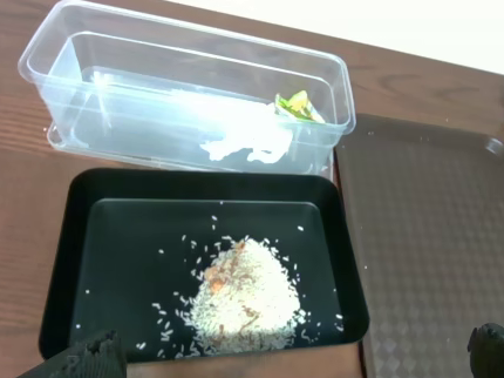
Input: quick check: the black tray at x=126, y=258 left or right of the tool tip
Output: Left
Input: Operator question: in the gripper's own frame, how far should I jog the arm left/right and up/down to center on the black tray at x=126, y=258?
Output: Left by 6.4 in, down by 5.1 in
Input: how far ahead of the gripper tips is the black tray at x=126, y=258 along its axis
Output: 9.4 in
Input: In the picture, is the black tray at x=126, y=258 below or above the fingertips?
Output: Above
